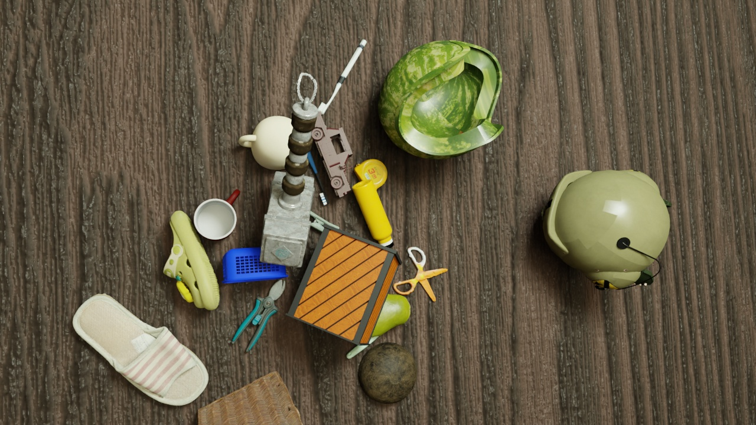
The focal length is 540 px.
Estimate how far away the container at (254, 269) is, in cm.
100.2
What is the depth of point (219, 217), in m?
0.961
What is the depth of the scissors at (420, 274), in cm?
113.3
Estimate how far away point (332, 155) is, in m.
1.039
